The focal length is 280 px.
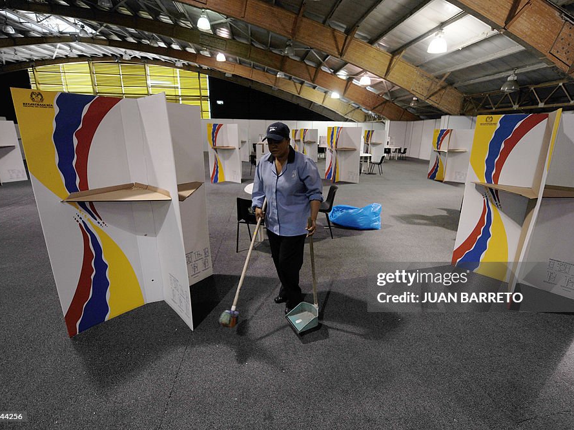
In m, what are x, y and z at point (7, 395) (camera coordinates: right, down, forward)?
(-1.68, 1.09, 1.81)

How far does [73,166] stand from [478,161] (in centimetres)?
374

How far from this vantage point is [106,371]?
6.44 ft

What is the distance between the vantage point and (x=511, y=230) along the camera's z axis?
279 cm

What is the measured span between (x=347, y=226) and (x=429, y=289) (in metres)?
2.01

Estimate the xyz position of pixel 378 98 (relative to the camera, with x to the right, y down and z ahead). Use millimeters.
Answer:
(4969, -6248, 14896)

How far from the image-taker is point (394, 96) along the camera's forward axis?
14.3 meters

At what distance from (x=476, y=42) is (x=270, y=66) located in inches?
293

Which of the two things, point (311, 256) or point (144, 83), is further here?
point (144, 83)

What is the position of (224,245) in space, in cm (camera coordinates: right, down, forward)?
(-89, 44, 414)

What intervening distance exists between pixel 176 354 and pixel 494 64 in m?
10.6

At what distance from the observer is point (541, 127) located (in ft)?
7.95

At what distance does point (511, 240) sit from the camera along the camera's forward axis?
2.79 meters

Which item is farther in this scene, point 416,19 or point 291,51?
point 291,51

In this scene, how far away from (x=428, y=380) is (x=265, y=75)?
1601 centimetres

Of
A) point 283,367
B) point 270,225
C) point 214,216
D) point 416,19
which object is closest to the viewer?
point 283,367

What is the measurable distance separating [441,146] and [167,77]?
54.8 feet

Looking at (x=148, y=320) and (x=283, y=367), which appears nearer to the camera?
(x=283, y=367)

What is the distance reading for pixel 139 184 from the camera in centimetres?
230

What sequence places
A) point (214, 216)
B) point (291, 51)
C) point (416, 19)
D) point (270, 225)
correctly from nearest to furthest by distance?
point (270, 225), point (214, 216), point (416, 19), point (291, 51)

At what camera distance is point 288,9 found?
7.93 m

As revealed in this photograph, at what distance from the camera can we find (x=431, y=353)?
2041mm

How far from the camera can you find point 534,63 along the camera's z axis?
7107 millimetres
